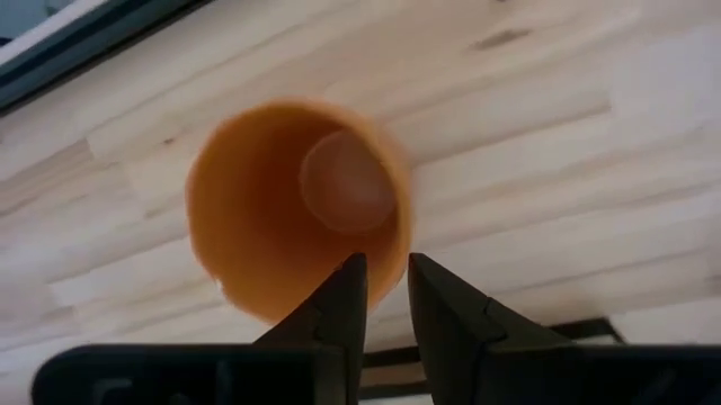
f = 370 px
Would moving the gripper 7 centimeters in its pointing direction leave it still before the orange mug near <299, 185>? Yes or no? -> yes
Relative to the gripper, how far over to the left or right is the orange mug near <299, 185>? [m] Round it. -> left: 0.05 meters
